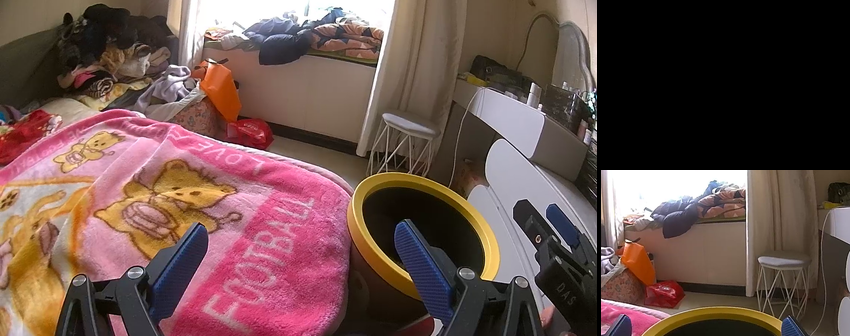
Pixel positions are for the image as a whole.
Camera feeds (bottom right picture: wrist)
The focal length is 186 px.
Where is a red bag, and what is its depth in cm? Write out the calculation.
Location: (664, 293)
Edges: (645, 292), (684, 295)
Size in the image = sqrt((684 - 645)**2 + (295 - 292)**2) = 39 px
Physical size ~ 35.9 cm
Depth = focal length * physical size / size in the image = 186 * 35.9 / 39 = 171.2 cm
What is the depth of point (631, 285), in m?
1.57
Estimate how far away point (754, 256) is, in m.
1.24
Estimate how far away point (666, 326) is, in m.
0.34
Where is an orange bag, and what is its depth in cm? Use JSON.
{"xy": [638, 258], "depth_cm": 160.1}
